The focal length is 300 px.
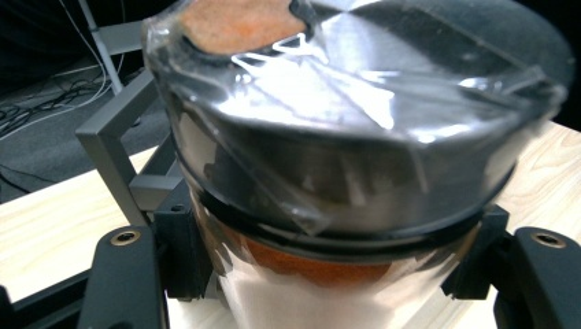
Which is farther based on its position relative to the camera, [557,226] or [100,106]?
[100,106]

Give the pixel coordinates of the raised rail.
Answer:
[114,137]

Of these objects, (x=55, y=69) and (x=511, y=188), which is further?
(x=55, y=69)

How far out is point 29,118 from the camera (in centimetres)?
156.7

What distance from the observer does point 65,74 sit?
5.575 feet

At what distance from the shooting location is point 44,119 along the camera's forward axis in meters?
1.559

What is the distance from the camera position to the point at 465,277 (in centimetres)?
7.8

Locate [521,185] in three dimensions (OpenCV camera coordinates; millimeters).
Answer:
(269, 24, 345)

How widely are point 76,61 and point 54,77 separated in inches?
6.13

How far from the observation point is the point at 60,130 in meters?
1.485

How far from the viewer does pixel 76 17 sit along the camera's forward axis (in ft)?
4.952

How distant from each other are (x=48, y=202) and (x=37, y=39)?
169.8cm

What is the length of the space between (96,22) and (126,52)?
0.686 ft

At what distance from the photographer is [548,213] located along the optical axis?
0.314 meters

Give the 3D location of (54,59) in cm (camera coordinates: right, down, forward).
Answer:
(-129.3, -57.5, 161.2)

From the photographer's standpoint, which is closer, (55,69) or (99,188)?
(99,188)

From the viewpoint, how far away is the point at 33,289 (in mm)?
259

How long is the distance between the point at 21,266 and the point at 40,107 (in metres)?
1.804
